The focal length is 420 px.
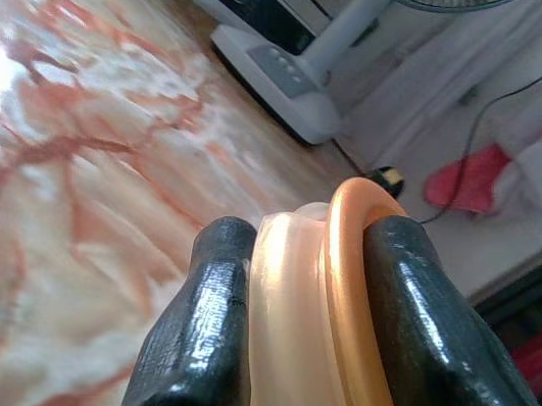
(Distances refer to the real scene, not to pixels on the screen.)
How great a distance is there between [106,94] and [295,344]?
11.77 inches

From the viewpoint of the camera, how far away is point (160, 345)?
0.204 ft

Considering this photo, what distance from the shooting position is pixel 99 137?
277 millimetres

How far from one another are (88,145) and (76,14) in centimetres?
17.4

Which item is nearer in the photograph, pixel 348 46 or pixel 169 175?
pixel 169 175

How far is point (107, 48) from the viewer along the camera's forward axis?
369 mm

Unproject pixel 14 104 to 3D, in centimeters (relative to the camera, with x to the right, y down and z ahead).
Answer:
(-14.6, -5.6, 24.1)

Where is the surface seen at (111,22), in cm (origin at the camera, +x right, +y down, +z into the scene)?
(-15.3, -17.3, 41.0)

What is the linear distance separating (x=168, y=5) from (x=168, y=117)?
0.309 meters

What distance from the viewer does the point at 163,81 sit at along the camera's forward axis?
1.339 ft

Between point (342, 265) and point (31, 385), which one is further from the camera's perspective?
point (31, 385)

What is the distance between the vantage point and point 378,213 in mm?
105

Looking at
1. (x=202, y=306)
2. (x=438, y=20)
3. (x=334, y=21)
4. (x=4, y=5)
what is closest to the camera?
(x=202, y=306)

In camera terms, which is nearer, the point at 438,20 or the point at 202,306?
the point at 202,306

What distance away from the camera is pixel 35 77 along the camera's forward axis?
0.889 ft

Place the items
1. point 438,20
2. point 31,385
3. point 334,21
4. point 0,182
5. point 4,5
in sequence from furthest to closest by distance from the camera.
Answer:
1. point 438,20
2. point 334,21
3. point 4,5
4. point 0,182
5. point 31,385

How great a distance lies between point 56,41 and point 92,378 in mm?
259

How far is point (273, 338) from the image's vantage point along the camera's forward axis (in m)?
0.070

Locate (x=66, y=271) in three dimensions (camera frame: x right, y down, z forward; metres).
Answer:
(-0.094, 0.032, 0.192)

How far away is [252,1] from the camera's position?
83.6 centimetres

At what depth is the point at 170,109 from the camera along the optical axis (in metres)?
0.378

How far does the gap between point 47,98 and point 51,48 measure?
0.064m

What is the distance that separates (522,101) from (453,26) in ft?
0.675
